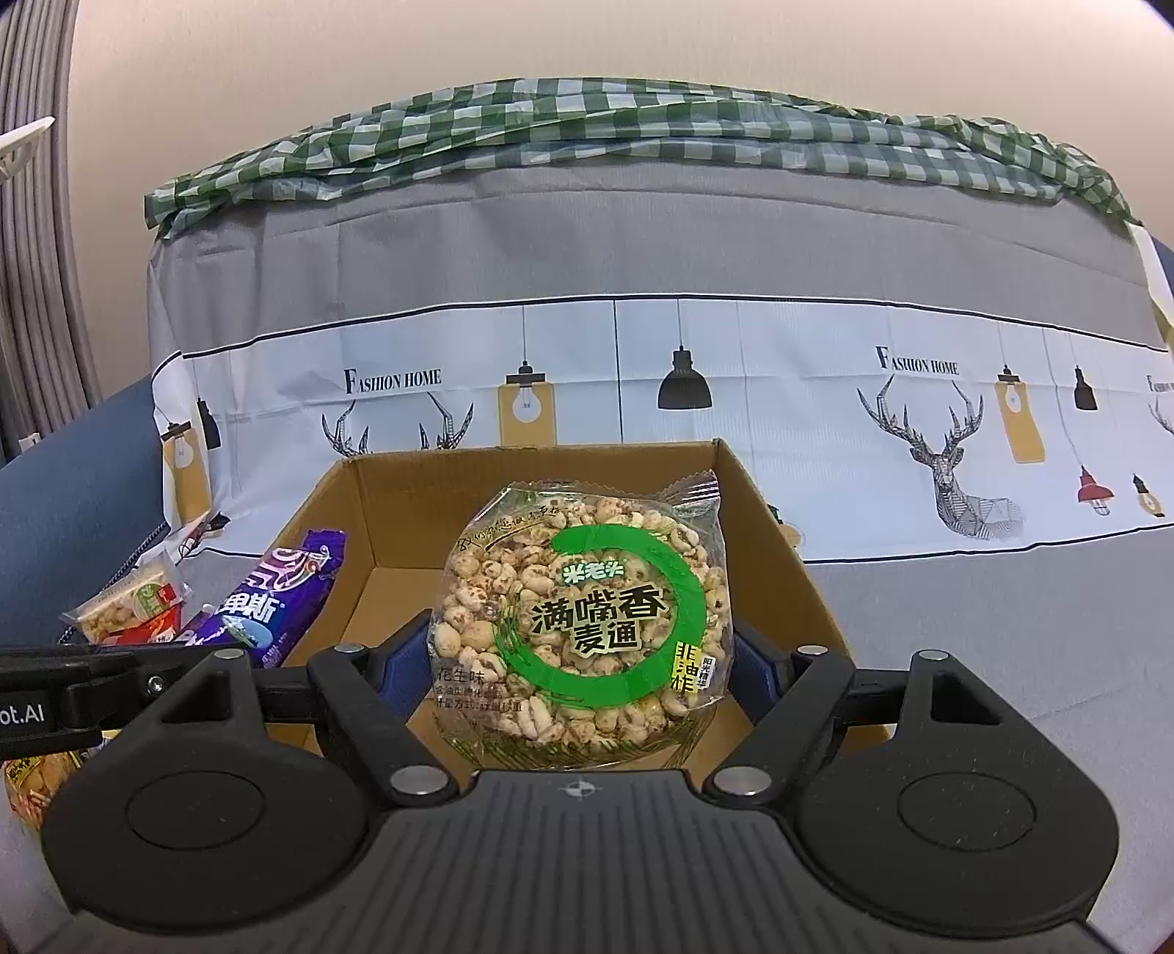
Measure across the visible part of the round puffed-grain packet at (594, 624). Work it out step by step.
Actual span ~ 6.9 cm
Edge pixels: (429, 634), (730, 616)
Apparent span = sqrt((730 - 429)**2 + (634 - 616)**2) = 302 px
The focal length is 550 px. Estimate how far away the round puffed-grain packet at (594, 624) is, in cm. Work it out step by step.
Distance = focal length * actual span / apparent span = 550 * 6.9 / 302 = 12.6 cm
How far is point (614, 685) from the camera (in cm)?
11.0
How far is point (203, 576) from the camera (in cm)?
45.7
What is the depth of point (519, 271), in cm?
56.2
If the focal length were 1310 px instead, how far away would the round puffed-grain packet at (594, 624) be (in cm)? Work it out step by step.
Distance = focal length * actual span / apparent span = 1310 * 6.9 / 302 = 29.9 cm
